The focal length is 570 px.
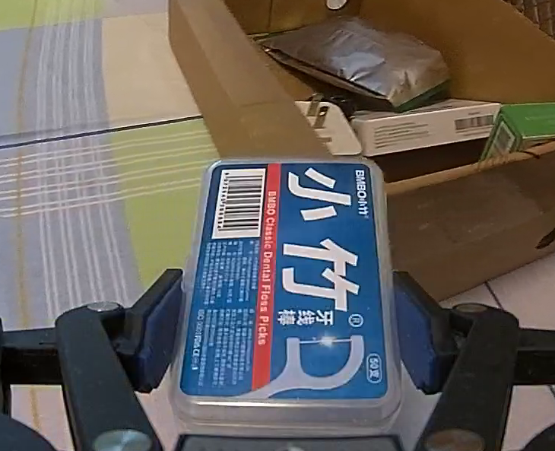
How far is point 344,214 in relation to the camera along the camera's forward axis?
15.3 cm

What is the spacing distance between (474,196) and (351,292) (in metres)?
0.163

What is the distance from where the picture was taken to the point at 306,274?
14.0cm

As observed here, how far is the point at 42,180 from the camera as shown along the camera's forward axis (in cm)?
39.7

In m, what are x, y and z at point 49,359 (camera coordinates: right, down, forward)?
(-0.041, 0.025, 0.096)

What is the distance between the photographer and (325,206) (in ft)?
0.507

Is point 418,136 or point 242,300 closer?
point 242,300

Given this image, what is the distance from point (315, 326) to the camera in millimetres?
130

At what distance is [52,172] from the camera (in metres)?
0.403

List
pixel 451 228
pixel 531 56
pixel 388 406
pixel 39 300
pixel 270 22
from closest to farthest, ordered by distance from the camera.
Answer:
pixel 388 406 < pixel 451 228 < pixel 39 300 < pixel 531 56 < pixel 270 22

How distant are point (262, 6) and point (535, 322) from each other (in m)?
0.379

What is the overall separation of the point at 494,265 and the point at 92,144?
0.311 metres

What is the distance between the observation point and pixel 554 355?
0.307ft

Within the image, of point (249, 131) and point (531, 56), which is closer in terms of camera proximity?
point (249, 131)

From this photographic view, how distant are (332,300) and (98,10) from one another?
1.718 ft

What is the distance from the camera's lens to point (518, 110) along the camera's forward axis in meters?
0.315

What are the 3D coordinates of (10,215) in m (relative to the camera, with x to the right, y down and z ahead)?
(-0.189, -0.002, 0.372)

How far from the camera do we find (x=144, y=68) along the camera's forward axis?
495 mm

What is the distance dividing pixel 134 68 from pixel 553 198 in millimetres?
369

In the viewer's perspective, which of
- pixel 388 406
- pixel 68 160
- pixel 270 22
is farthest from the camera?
pixel 270 22

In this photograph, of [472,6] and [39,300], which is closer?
[39,300]

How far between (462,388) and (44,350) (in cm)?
7.1

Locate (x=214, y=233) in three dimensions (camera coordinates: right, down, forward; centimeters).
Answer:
(-1.7, 0.2, 15.1)
